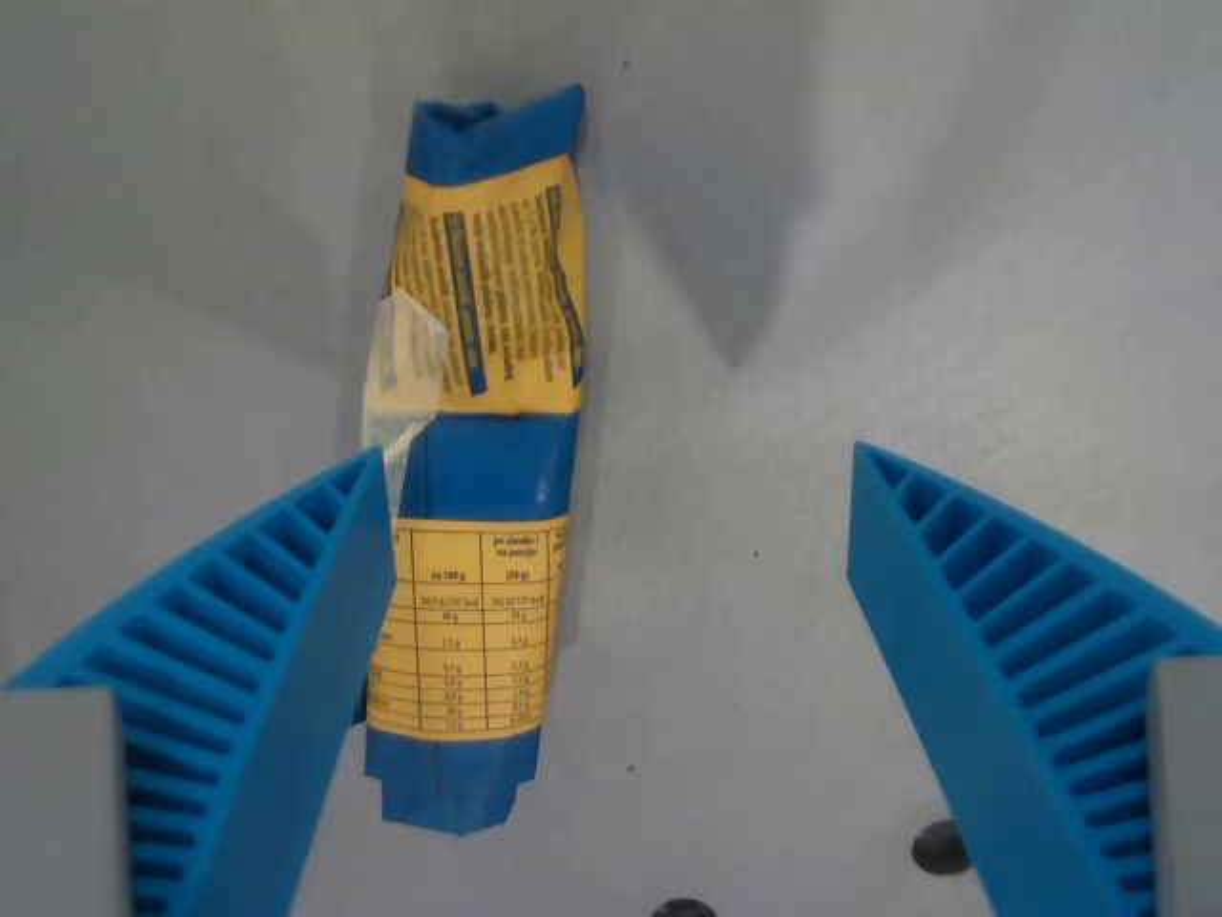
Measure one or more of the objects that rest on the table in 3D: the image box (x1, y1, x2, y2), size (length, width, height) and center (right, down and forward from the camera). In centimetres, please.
blue and yellow packet: [367, 86, 584, 835], [14.7, 3.6, 3.5], [-2.6, 0.5, 23.1] cm

